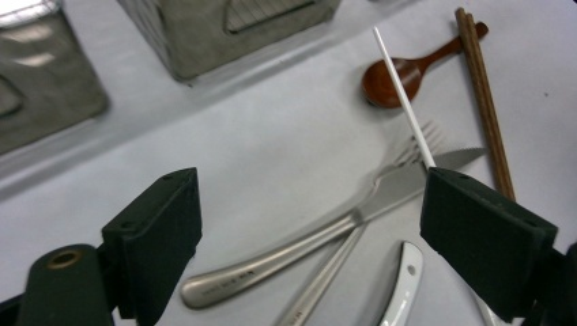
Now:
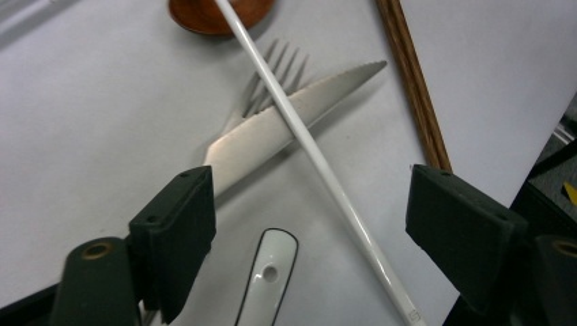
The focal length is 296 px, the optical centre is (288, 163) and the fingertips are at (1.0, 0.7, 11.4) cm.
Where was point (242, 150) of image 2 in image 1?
[396, 186]
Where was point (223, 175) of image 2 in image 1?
[381, 201]
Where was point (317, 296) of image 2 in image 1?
[431, 295]
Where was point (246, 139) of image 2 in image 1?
[401, 179]
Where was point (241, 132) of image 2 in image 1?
[399, 174]
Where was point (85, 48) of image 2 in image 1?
[298, 95]
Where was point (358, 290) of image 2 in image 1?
[457, 296]
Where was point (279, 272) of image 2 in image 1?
[416, 270]
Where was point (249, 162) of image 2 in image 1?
[401, 194]
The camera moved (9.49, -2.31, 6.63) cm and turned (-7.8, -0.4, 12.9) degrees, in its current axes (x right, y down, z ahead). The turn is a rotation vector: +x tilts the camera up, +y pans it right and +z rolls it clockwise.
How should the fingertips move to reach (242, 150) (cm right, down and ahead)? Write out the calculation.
In image 1: (396, 186)
Lens distortion: small
Corrected for the turn = (396, 186) rotated by (7.8, 0.4, -12.9) degrees = (397, 121)
Disparity in x = 397 - 242 = 155 px
Pixels from centre = 397 - 288 = 109 px
Depth = (focal length · move right - pixels from centre · move ahead) / disparity = (296 · 9.49 - 109 · 6.63) / 155 = (2809.04 - 722.67) / 155 = 2086.37 / 155 = 13.5 cm
Right of the camera = (x - centre x) · depth / focal length = (242 - 288) · 13.5 / 296 = -2.1 cm
Down from the camera = (y - centre y) · depth / focal length = (150 - 163) · 13.5 / 296 = -0.6 cm
Offset = (right, down, depth) - fingertips = (-2.1, -0.6, 13.5) - (1.0, 0.7, 11.4) = (-3.1, -1.3, 2.1) cm
If I closed now, would that point be between the fingertips? no
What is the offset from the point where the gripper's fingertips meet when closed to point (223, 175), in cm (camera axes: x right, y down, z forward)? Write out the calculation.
In image 1: (381, 201)
Lens distortion: small
Corrected for the turn = (381, 201) rotated by (7.8, 0.4, -12.9) degrees = (385, 139)
Disparity in x = 385 - 223 = 162 px
Pixels from centre = 385 - 288 = 97 px
Depth = (focal length · move right - pixels from centre · move ahead) / disparity = (296 · 9.49 - 97 · 6.63) / 162 = (2809.04 - 643.11) / 162 = 2165.93 / 162 = 13.4 cm
Right of the camera = (x - centre x) · depth / focal length = (223 - 288) · 13.4 / 296 = -2.9 cm
Down from the camera = (y - centre y) · depth / focal length = (175 - 163) · 13.4 / 296 = 0.5 cm
Offset = (right, down, depth) - fingertips = (-2.9, 0.5, 13.4) - (1.0, 0.7, 11.4) = (-3.9, -0.2, 2.0) cm
If I closed now, would that point be between the fingertips? no
